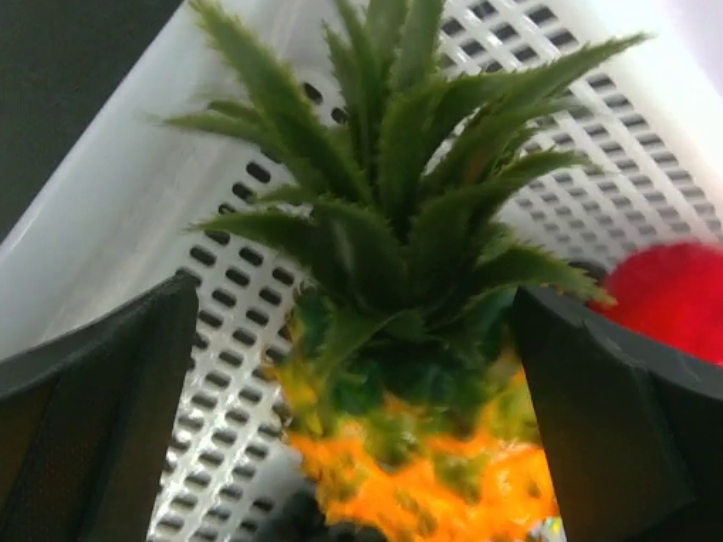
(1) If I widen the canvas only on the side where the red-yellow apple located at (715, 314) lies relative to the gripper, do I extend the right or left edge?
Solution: Right
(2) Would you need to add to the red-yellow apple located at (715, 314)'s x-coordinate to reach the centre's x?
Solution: No
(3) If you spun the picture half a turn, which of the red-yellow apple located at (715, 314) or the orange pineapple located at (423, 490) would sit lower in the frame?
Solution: The red-yellow apple
